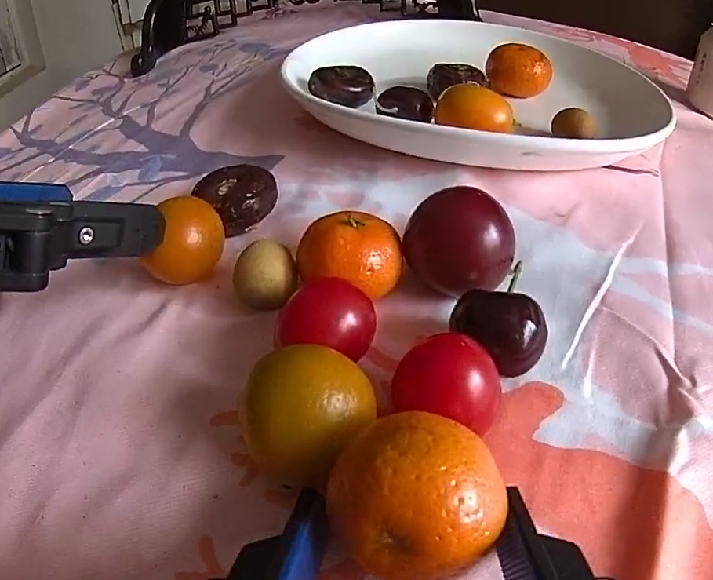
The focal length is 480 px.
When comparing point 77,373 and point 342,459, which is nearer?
point 342,459

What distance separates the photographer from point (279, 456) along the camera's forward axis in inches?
4.38

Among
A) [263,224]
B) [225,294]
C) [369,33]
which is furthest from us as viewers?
[369,33]

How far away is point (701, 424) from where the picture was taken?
0.12 metres

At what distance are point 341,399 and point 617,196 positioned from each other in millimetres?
195

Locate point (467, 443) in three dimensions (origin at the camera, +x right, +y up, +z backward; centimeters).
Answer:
(2.3, -3.2, -9.6)

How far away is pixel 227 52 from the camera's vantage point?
1.504 ft

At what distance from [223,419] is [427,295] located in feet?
0.28

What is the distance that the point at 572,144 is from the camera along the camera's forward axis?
0.20 meters

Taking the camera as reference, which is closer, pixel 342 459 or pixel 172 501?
pixel 342 459

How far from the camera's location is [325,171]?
9.71 inches

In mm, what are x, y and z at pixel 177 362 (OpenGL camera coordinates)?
(-64, -24, -163)

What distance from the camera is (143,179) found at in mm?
267

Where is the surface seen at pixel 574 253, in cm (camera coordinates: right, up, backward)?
(9.2, 1.8, -19.1)

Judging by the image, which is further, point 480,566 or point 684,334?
point 684,334

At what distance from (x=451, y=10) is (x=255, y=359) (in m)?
0.51

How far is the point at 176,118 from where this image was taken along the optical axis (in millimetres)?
334

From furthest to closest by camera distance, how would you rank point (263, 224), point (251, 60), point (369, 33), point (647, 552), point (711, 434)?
1. point (251, 60)
2. point (369, 33)
3. point (263, 224)
4. point (711, 434)
5. point (647, 552)

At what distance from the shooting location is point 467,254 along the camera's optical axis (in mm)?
157

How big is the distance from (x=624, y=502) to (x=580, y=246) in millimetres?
117

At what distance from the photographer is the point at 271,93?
1.095 feet

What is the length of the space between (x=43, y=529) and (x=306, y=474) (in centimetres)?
9.5
